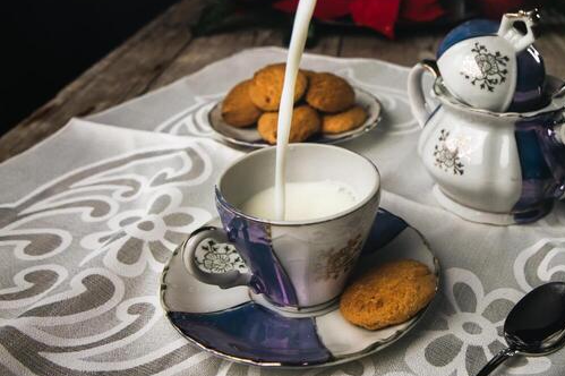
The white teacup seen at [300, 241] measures 8.1 centimeters across.
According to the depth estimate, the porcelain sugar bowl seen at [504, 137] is 49.6 centimeters from the camera.
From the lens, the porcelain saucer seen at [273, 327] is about 41.1 centimeters away.
